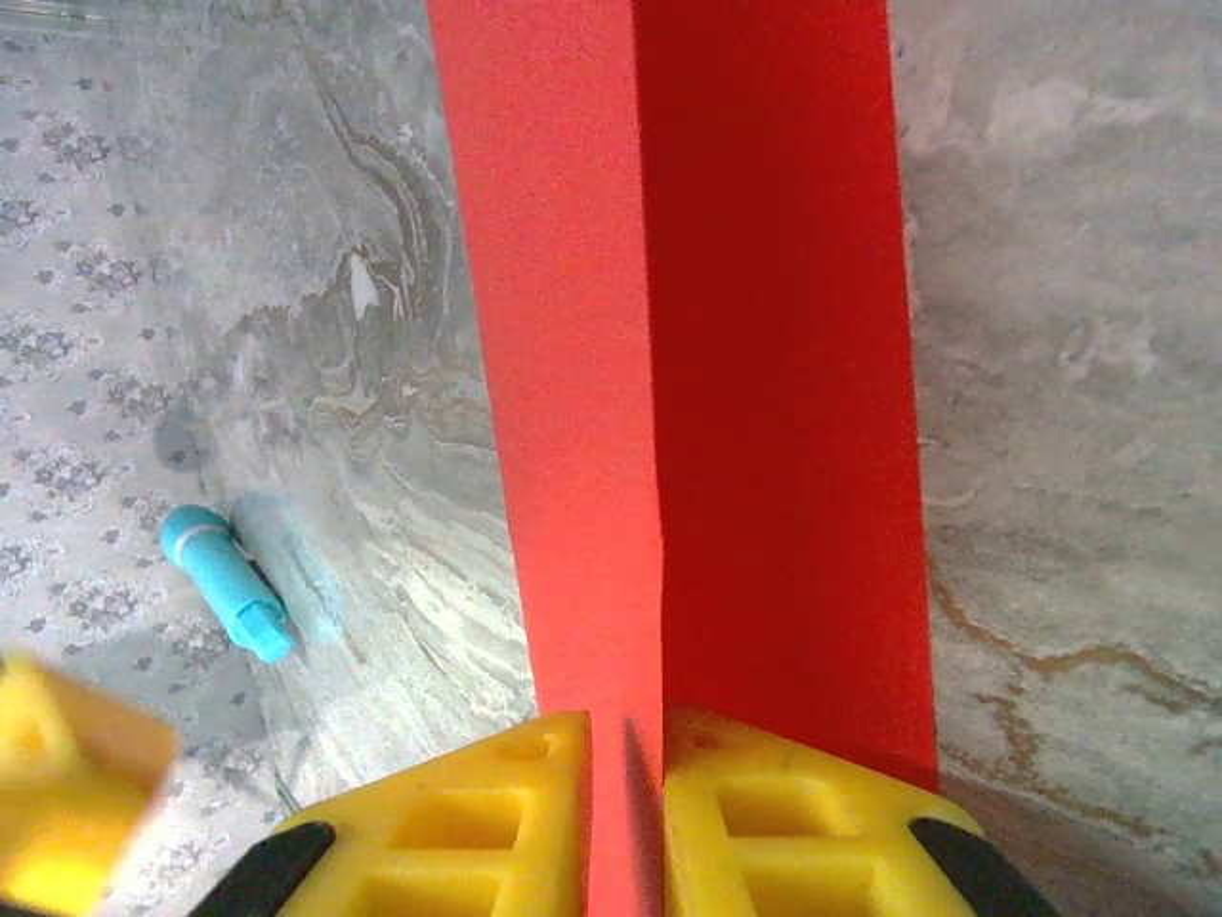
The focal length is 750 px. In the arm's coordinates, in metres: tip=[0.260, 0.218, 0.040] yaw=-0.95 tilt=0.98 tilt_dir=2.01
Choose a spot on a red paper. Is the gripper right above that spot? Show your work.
Red paper: at (686, 381)
Going straight down, the gripper lands at: (690, 710)
Offset right in the image: about -0.006 m
Offset up in the image: about 0.043 m
Image right, in the arm's axes = (cos(yaw), sin(yaw)) = (cos(-0.95), sin(-0.95)) = (0.582, -0.813)
Image up, in the arm's axes = (-sin(yaw), cos(yaw)) = (0.813, 0.582)
Move = offset right * image right + offset up * image up = -0.006 * (0.582, -0.813) + 0.043 * (0.813, 0.582) = (0.031, 0.030) m
Goal = tip + move = (0.260, 0.218) + (0.031, 0.030) = (0.291, 0.248) m
Length of the move = sqrt(0.031^2 + 0.030^2) = 0.043 m
Lined up (within 0.02 m)? 0.043 >= 0.02, so no
